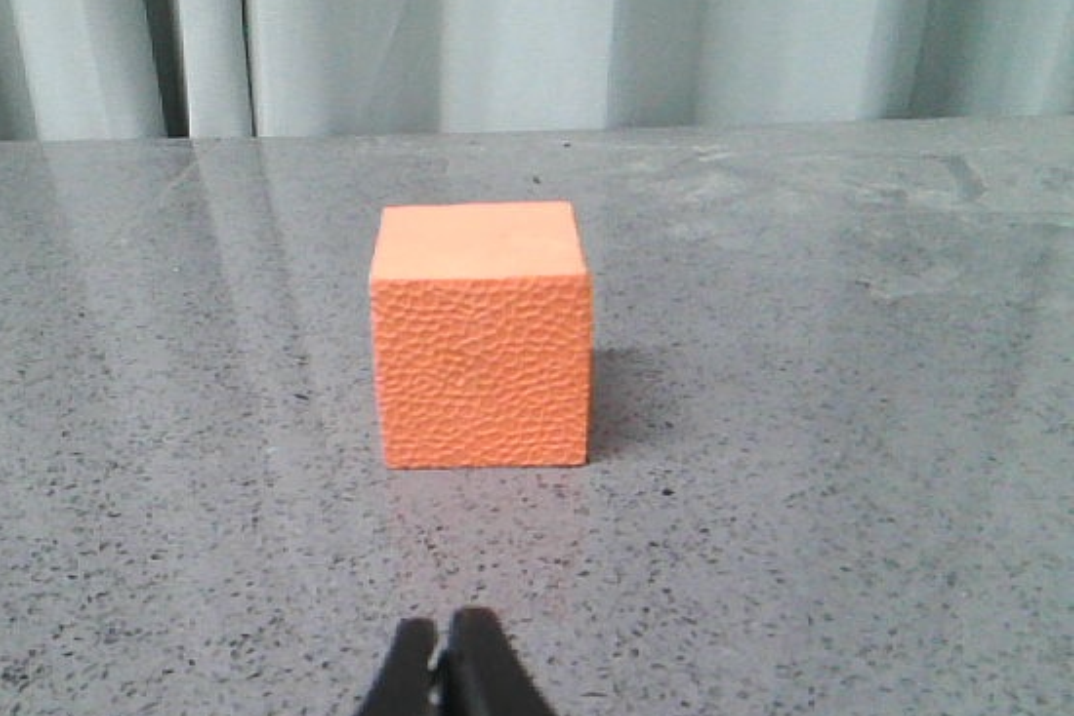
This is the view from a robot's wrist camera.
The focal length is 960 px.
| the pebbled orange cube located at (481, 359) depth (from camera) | 26.2 cm. |
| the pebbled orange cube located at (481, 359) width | 5.9 cm. |
